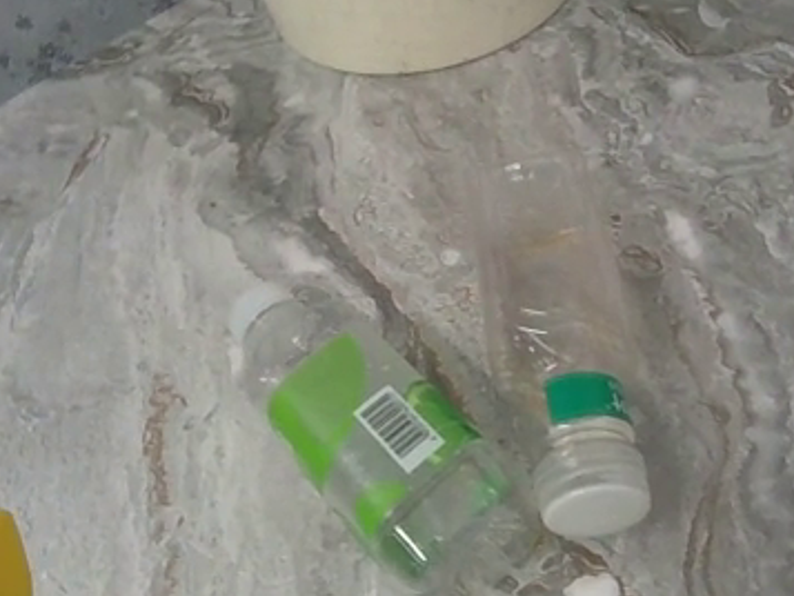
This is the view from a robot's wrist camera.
* **the bottle located at 374,434 physical width:** 0.055 m.
* **camera range to the bottle located at 374,434:** 0.310 m.
